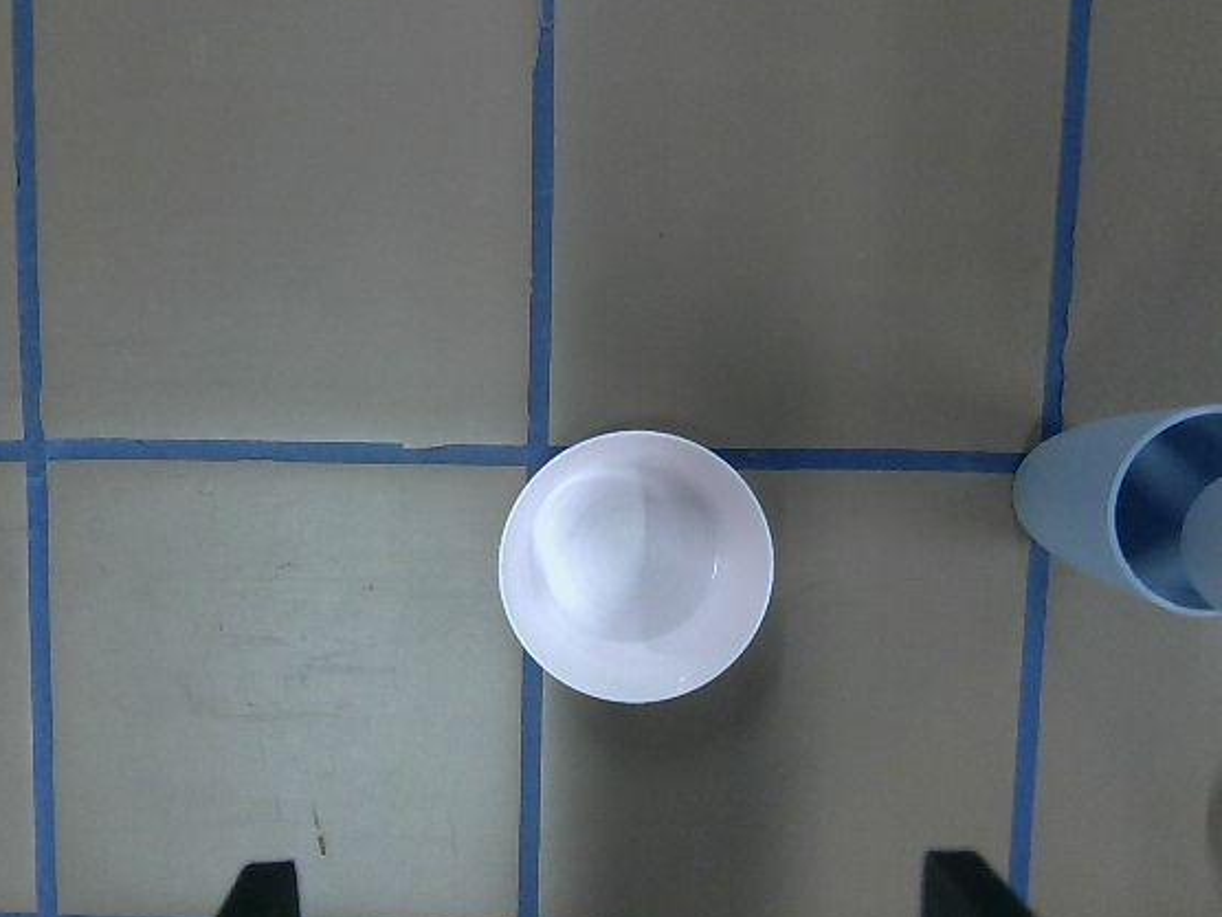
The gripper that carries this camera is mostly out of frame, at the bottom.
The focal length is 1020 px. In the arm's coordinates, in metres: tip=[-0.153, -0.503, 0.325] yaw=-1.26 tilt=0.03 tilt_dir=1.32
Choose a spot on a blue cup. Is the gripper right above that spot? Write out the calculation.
Blue cup: at (1106, 491)
Spot straight below the gripper: (567, 569)
Error right in the picture ≈ 0.203 m
Error up in the picture ≈ 0.044 m
Picture right, in the arm's axes = (cos(yaw), sin(yaw)) = (cos(-1.26), sin(-1.26)) = (0.306, -0.952)
Picture up, in the arm's axes = (-sin(yaw), cos(yaw)) = (0.952, 0.306)
Move = error right * picture right + error up * picture up = 0.203 * (0.306, -0.952) + 0.044 * (0.952, 0.306) = (0.104, -0.180) m
New position = tip + move = (-0.153, -0.503) + (0.104, -0.180) = (-0.049, -0.683) m
Distance to move = sqrt(0.104^2 + (-0.180)^2) = 0.208 m
Lined up (within 0.02 m)? 0.208 >= 0.02, so no
